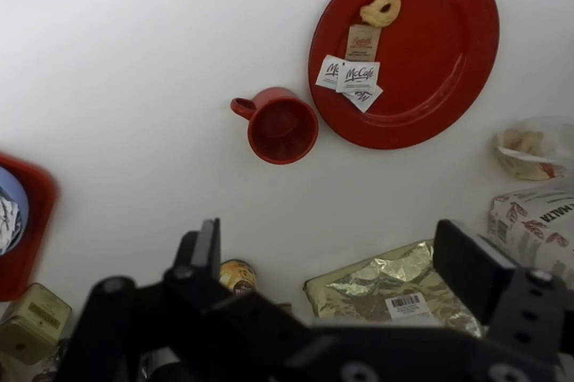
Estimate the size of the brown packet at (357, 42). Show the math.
True size ≈ 4.3 cm
Endpoints: (347, 40), (377, 46)
Size in pixels = √((377 − 347)² + (46 − 40)²) = 31 px
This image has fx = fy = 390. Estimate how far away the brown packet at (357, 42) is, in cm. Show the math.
Distance from the camera = focal length × true size ÷ size in pixels = 390 × 4.3 ÷ 31 = 54.1 cm
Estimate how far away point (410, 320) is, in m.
0.670
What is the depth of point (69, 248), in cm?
65.9
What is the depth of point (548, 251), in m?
0.537
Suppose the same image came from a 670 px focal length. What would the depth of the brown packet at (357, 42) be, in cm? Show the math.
Distance from the camera = focal length × true size ÷ size in pixels = 670 × 4.3 ÷ 31 = 92.9 cm
